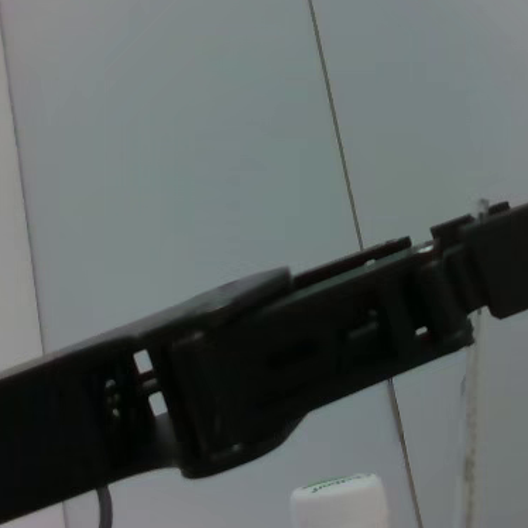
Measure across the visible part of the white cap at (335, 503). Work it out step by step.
Physical size ≈ 3.1 cm
Opposite edges: (291, 503), (386, 503)
Apparent size = 386 - 291 = 95 px
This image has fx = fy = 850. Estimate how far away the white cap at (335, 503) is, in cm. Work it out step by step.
Depth = focal length × physical size / apparent size = 850 × 3.1 / 95 = 27.7 cm
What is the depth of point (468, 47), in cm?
54.0
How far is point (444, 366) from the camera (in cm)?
54.5
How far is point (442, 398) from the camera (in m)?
0.545
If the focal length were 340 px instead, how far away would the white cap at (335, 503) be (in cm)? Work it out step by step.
Depth = focal length × physical size / apparent size = 340 × 3.1 / 95 = 11.1 cm
